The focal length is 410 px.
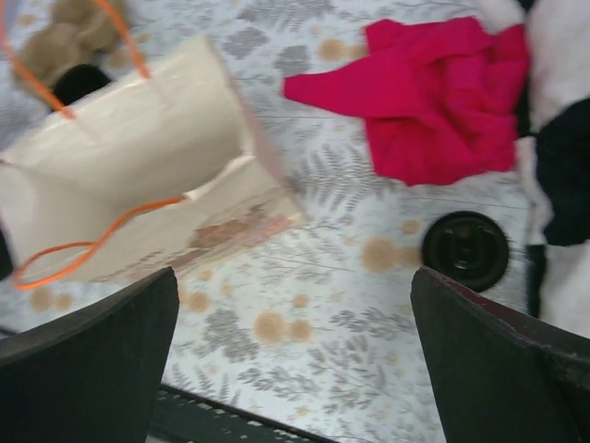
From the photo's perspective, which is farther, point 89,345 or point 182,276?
point 182,276

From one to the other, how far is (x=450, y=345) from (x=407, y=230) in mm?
433

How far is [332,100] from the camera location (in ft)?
1.90

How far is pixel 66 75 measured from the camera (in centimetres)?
50.9

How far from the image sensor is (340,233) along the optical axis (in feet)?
1.79

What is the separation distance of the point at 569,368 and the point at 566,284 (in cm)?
38.8

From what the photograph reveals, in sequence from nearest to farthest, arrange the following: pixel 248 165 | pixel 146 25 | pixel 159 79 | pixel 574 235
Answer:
1. pixel 248 165
2. pixel 159 79
3. pixel 574 235
4. pixel 146 25

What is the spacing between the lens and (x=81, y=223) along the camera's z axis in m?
0.39

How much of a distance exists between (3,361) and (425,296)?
112 millimetres

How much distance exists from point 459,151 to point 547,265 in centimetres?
16.3

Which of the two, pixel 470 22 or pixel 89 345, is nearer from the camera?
pixel 89 345

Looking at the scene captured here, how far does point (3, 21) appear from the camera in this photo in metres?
0.73

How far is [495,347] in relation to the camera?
0.280 feet

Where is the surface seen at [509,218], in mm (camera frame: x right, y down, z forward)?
(271, -3, 509)

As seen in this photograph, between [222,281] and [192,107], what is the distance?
255 millimetres

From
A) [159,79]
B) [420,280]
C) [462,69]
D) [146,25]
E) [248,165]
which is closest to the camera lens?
[420,280]

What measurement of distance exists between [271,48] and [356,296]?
397 mm

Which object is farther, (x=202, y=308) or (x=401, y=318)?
(x=202, y=308)

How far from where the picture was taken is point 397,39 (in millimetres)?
544

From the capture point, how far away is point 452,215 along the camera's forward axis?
1.395 ft

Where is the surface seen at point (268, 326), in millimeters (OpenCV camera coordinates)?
(-36, 140, 537)

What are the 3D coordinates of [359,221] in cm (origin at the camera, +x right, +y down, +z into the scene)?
(8.6, 0.0, 54.5)

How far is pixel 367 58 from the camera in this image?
0.55m
